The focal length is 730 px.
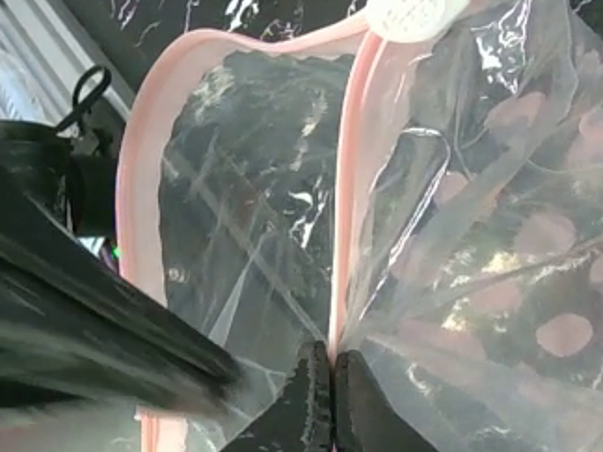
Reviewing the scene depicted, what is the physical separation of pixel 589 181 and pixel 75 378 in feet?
0.89

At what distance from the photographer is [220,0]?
539 millimetres

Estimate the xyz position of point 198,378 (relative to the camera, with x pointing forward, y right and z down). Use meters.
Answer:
(0.166, -0.023, 0.035)

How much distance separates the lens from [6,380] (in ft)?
0.59

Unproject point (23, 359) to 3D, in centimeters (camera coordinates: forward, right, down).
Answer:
(17.1, -6.5, 3.1)

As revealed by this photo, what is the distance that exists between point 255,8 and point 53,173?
0.18 metres

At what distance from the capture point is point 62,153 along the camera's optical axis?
1.645 feet

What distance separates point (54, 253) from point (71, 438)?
558 millimetres

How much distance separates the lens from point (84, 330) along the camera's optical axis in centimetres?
15.6

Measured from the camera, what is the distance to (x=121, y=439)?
24.04 inches

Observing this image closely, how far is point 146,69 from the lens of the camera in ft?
1.96

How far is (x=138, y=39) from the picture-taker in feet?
1.97

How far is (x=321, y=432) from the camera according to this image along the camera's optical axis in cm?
9.8

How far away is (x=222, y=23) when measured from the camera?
1.764ft

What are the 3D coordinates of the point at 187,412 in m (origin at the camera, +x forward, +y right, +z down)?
(0.171, -0.027, 0.044)
